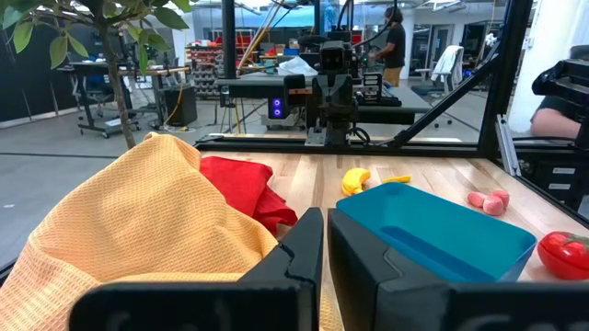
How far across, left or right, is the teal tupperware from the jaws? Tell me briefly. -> Something like 19.2cm to the right.
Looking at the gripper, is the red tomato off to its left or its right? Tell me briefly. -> Hmm, right.
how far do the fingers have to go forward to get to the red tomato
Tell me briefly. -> 18.8cm from the fingertips.
